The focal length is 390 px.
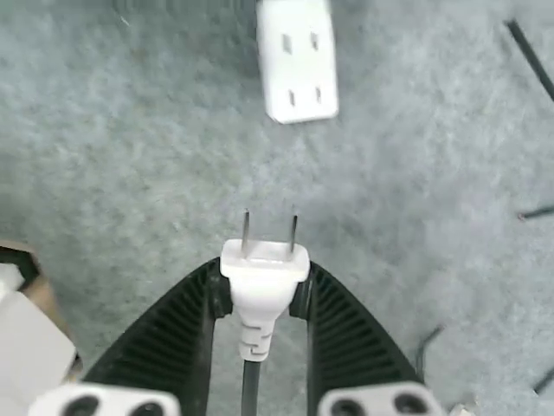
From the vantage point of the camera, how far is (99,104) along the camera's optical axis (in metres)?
0.173

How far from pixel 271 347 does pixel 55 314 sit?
117 mm

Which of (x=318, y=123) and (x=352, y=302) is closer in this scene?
(x=352, y=302)

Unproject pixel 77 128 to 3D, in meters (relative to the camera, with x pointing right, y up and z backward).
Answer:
(-0.093, 0.035, -0.175)

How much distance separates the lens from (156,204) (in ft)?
0.631

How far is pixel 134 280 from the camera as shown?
8.00 inches

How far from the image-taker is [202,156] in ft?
0.619

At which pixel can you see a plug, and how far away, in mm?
(262, 273), 115 mm

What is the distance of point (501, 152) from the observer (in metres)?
0.216

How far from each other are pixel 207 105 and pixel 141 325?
0.116m

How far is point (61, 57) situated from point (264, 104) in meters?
0.088

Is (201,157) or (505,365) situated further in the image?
(505,365)

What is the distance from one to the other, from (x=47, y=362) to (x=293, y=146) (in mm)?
148

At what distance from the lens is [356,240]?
0.219m

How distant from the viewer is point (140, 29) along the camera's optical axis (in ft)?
0.544

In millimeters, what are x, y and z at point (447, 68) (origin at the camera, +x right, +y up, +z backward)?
(80, 69, -195)

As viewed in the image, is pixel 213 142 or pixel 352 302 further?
pixel 213 142

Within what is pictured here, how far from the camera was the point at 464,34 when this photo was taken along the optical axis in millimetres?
190
